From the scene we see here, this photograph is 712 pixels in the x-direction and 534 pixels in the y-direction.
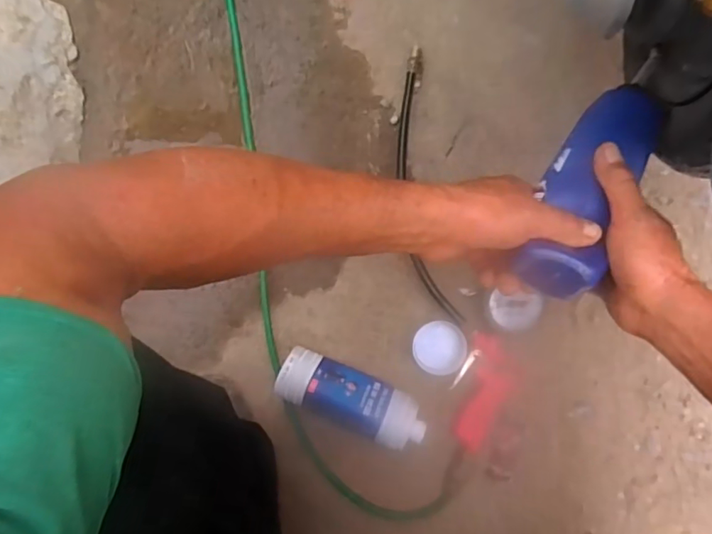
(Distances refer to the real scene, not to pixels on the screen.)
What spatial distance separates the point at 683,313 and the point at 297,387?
367 mm

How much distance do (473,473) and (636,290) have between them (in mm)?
311

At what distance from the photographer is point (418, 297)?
61.7cm

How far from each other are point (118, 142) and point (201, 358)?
11.56 inches

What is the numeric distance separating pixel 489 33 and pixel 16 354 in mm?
623

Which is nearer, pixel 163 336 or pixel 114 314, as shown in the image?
pixel 114 314

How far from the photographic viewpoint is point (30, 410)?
0.175 metres

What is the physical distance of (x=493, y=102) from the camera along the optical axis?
25.16 inches

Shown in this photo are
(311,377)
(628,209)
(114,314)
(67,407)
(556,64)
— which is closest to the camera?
(67,407)

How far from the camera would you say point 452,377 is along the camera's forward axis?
59.6cm

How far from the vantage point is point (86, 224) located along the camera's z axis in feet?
0.784

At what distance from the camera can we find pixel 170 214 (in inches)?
10.62

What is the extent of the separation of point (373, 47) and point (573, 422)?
49.7cm

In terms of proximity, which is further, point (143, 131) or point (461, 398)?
point (143, 131)

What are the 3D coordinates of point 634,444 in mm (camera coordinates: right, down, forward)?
(307, 195, 588)

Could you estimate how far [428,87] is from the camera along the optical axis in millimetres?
648

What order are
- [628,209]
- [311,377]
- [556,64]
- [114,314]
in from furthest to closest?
[556,64], [311,377], [628,209], [114,314]

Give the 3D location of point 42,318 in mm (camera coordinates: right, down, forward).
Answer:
(-115, 19, 192)

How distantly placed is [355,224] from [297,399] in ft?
0.951

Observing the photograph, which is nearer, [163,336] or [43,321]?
[43,321]

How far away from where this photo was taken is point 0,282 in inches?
7.98

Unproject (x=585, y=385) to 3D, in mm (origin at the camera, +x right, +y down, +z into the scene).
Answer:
(255, 131, 591)

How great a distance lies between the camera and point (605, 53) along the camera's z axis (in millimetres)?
622
